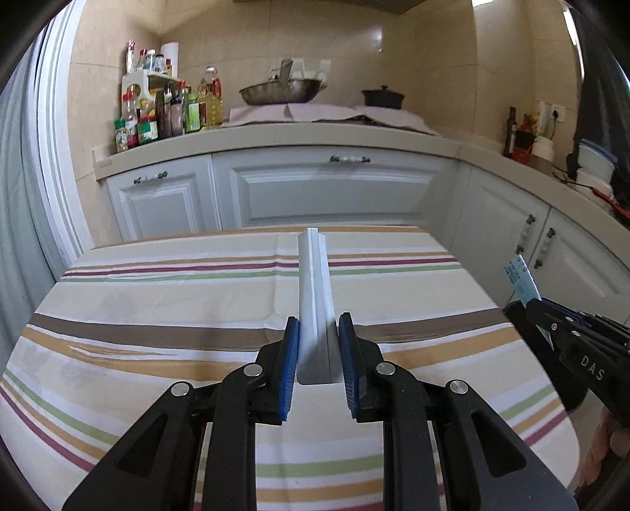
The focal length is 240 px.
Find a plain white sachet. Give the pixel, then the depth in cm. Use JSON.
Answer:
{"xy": [315, 291], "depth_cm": 13.1}

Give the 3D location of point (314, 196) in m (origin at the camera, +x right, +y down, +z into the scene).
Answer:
(-0.011, -0.201, 0.703)

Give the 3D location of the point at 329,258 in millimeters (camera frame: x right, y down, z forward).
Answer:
(16, -9, 357)

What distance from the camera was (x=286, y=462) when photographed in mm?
130

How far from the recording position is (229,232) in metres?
0.42

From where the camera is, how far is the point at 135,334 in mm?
212

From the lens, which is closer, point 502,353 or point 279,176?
point 502,353

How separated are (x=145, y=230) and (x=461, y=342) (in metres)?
0.86

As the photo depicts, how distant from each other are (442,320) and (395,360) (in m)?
0.09

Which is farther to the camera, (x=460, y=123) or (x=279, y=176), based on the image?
(x=460, y=123)

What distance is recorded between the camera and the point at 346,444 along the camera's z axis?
144 millimetres

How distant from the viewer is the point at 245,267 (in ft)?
1.09

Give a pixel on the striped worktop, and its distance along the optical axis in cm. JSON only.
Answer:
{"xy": [158, 299], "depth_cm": 26.4}

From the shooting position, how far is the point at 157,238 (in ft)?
1.32

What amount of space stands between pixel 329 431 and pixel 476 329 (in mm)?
203

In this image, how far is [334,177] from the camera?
67.7 cm

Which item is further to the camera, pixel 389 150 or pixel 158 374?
pixel 389 150

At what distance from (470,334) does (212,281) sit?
0.33m

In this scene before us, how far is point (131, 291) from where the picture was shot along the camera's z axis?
27.1 cm
